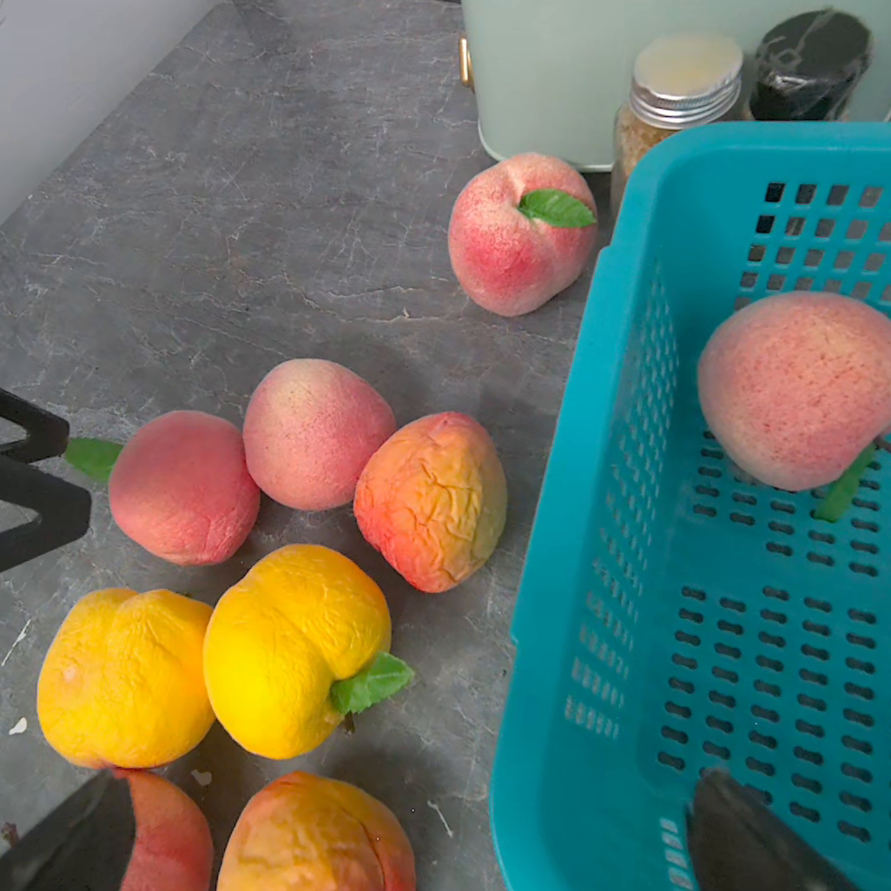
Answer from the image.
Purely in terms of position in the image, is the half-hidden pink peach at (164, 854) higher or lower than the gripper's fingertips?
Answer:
Lower.
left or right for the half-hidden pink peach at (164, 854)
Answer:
Left.
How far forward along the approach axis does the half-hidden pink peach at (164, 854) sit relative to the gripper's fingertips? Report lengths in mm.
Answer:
~63 mm.
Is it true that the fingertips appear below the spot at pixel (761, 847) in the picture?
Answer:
No.
